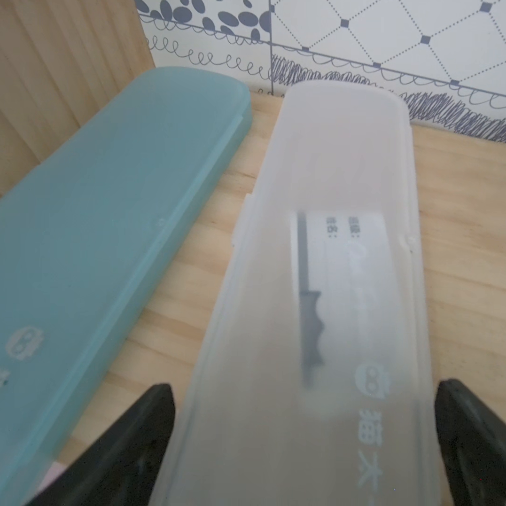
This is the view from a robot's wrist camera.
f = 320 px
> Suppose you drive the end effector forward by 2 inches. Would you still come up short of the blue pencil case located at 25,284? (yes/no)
no
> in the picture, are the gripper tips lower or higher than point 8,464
higher
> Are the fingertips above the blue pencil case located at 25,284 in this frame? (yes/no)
no
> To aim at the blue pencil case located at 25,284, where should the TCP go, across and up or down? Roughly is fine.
left by 4 inches, up by 1 inch
